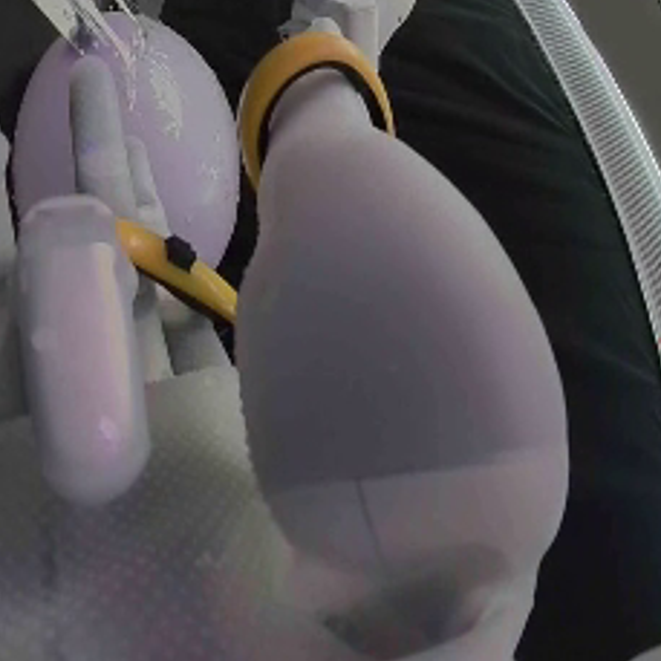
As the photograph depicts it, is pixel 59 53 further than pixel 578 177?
No

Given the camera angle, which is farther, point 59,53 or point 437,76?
point 437,76

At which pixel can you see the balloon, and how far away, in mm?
[186,122], 183 mm

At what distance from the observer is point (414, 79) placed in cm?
118.4

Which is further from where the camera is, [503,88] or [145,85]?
[503,88]

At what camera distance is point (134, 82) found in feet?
0.510

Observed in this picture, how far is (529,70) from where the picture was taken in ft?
4.671

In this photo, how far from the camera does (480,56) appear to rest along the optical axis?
1344 millimetres

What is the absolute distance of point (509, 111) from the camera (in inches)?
51.05

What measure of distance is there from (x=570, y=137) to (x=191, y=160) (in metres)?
1.675

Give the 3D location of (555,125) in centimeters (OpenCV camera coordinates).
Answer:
(93.9, -58.3, 136.7)

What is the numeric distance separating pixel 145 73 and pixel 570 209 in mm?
1464

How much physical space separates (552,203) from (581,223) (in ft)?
0.461

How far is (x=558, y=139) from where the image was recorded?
1.348m

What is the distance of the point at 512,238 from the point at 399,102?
48.2cm

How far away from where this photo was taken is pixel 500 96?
1307mm

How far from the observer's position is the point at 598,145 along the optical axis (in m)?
1.340

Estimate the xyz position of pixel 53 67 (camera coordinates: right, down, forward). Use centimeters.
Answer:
(-14.3, -10.3, 14.5)
